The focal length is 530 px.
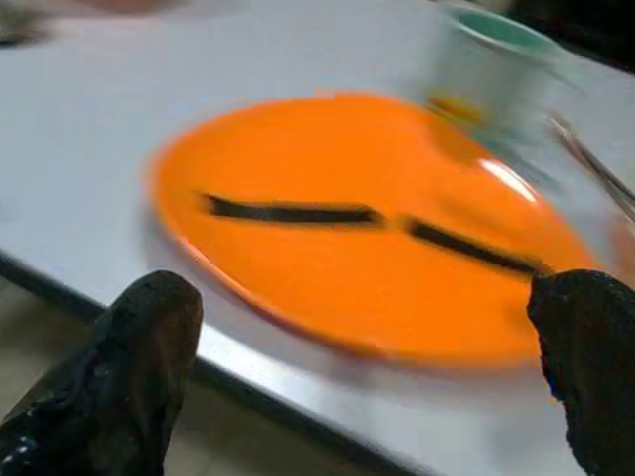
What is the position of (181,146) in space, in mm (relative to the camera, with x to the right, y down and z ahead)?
(-69, -46, 268)

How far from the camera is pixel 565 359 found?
89mm

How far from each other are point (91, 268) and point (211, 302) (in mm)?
48

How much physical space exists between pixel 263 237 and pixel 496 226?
13.4 cm

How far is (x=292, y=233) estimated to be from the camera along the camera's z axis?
25.2cm

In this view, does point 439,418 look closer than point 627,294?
No

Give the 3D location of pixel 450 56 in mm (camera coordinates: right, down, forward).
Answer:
(86, -117, 335)

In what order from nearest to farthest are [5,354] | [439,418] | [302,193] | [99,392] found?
[99,392]
[439,418]
[302,193]
[5,354]

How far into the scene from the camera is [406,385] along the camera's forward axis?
7.91 inches

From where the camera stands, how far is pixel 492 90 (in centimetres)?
33.6

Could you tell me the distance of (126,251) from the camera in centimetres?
21.3

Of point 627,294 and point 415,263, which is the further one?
point 415,263

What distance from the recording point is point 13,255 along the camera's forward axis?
0.681ft

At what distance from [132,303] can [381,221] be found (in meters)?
0.204

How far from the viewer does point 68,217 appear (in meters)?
0.224

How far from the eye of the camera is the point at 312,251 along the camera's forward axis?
0.245 metres

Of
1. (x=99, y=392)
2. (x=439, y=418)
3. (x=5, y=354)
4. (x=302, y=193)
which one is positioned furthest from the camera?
(x=5, y=354)

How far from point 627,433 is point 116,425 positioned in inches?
2.73

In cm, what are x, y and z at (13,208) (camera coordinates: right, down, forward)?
(-12.7, -1.2, 22.3)

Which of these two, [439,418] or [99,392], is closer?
[99,392]

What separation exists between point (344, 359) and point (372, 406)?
0.021 metres

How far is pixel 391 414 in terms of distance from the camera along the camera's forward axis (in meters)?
0.191

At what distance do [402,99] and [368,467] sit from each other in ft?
0.929
